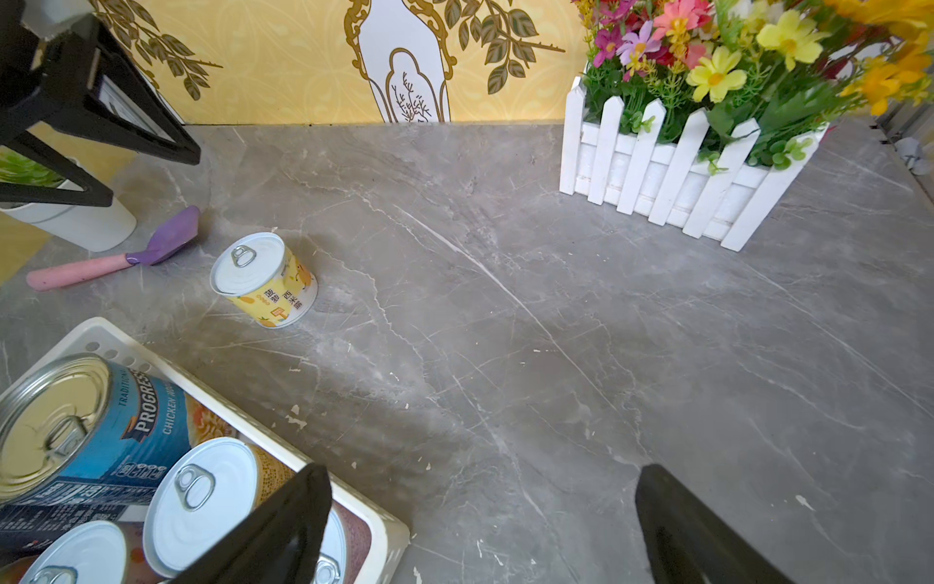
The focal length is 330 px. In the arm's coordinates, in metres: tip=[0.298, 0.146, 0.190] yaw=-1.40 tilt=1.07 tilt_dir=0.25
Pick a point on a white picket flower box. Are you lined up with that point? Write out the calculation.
White picket flower box: at (647, 177)
Where the gripper would land if lowered vertically: (509, 514)
Offset right in the picture ≈ 0.156 m
Offset up in the picture ≈ 0.277 m
Picture right, in the arm's axes = (cos(yaw), sin(yaw)) = (cos(-1.40), sin(-1.40)) = (0.170, -0.985)
Picture up, in the arm's axes = (-sin(yaw), cos(yaw)) = (0.985, 0.170)
Move = offset right × picture right + offset up × picture up = 0.156 × (0.170, -0.985) + 0.277 × (0.985, 0.170) = (0.299, -0.107) m
Target = tip + move = (0.298, 0.146) + (0.299, -0.107) = (0.597, 0.039) m
Distance to move = √(0.299² + (-0.107)²) = 0.318 m
Lined up (within 0.02 m)? 0.318 ≥ 0.02, so no
